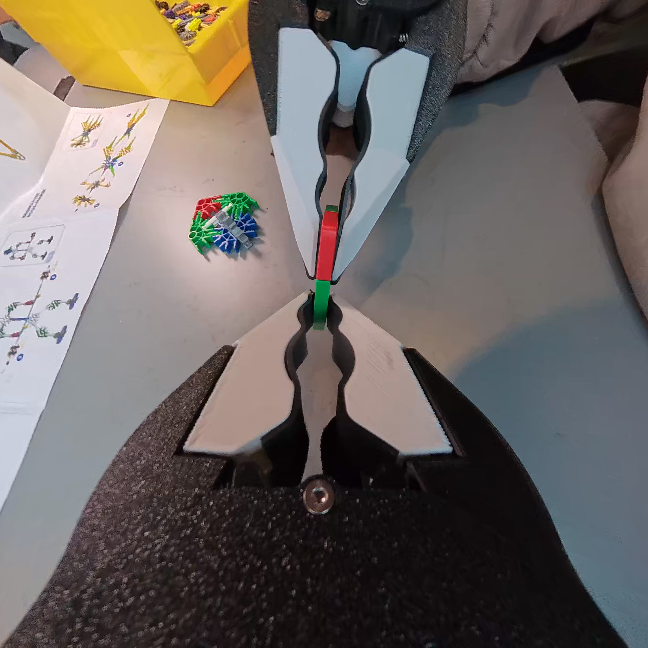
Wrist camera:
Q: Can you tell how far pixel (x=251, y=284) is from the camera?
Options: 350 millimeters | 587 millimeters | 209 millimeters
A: 209 millimeters
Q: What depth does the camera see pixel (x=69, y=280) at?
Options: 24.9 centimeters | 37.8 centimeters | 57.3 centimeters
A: 24.9 centimeters
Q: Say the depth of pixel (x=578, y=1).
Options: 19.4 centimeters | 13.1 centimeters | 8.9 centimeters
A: 19.4 centimeters
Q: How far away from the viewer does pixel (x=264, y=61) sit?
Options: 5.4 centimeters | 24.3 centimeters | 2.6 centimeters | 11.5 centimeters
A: 11.5 centimeters
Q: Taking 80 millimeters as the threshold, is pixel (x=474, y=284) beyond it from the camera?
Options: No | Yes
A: Yes
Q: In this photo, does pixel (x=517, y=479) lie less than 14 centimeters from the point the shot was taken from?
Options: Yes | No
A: Yes
